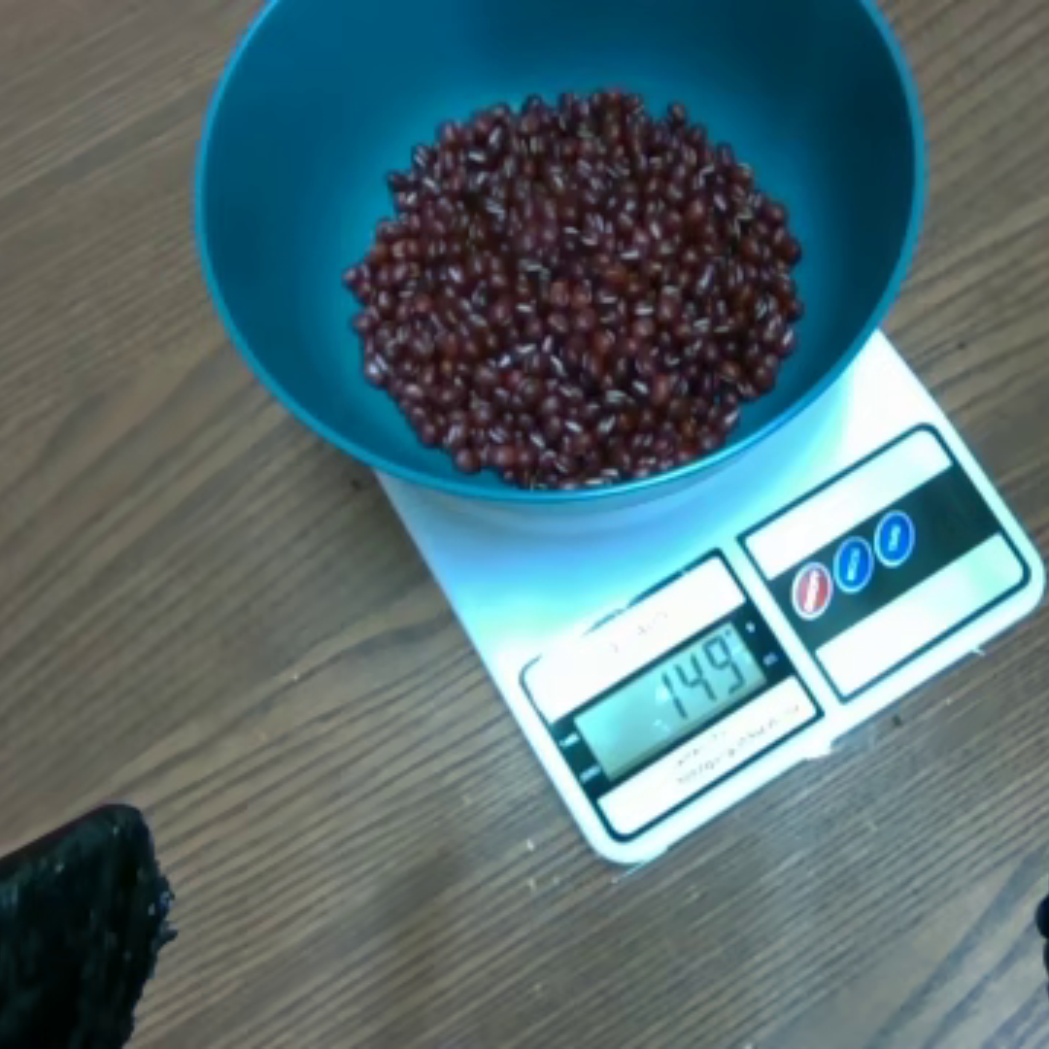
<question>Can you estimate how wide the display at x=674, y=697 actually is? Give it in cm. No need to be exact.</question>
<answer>2 cm</answer>
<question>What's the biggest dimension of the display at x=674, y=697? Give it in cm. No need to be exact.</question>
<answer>5 cm</answer>
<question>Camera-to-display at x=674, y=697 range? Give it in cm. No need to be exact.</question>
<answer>27 cm</answer>
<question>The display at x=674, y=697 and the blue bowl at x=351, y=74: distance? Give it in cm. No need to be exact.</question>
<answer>19 cm</answer>
